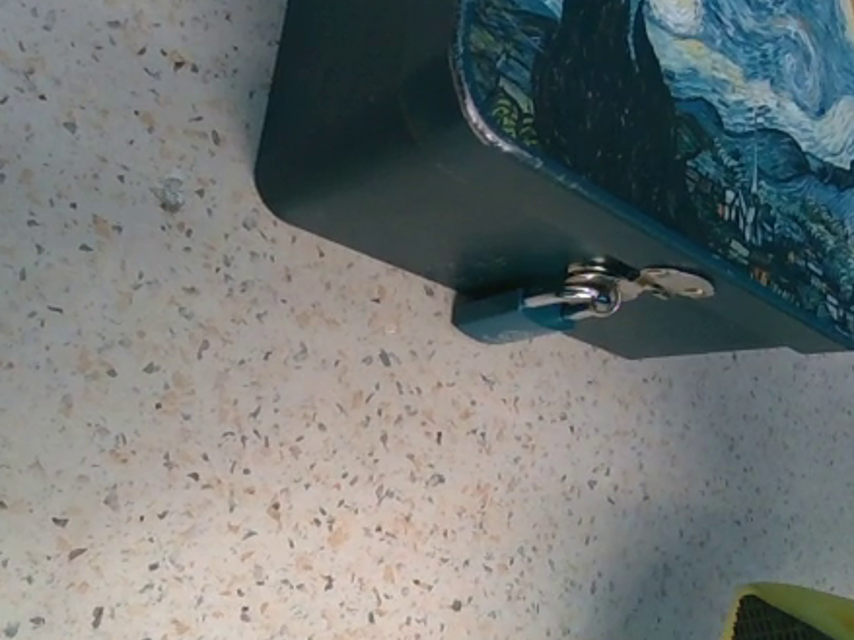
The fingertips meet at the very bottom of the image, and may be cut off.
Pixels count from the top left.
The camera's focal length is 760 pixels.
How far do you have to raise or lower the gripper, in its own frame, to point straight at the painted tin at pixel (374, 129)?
1.7 in up
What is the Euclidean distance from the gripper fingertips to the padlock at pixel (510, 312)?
~5.1 in
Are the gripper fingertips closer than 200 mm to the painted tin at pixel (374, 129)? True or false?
True
